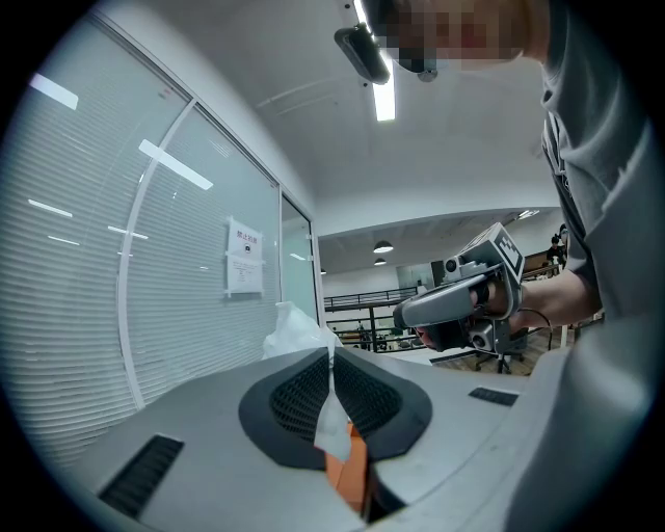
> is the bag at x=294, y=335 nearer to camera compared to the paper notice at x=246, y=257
yep
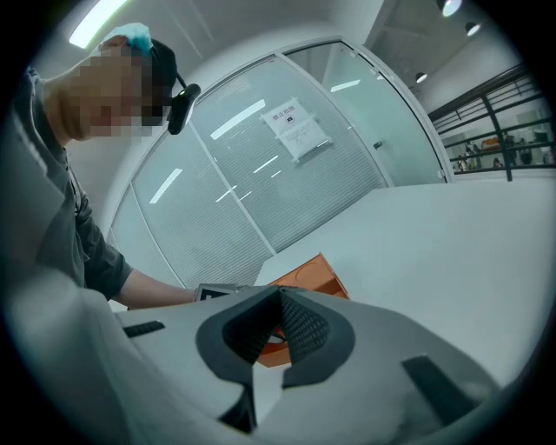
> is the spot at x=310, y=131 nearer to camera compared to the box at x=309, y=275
nope
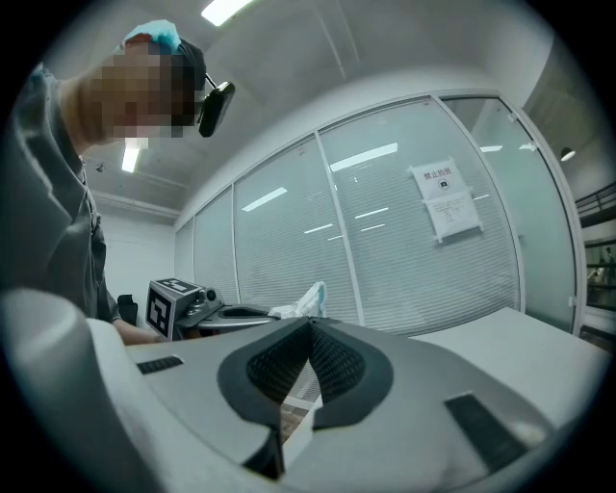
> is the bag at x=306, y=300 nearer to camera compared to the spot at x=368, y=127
yep
